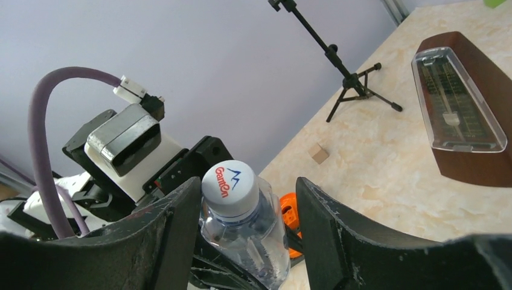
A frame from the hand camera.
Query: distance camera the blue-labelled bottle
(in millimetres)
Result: ~154 millimeters.
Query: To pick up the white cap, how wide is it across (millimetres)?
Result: ~31 millimeters.
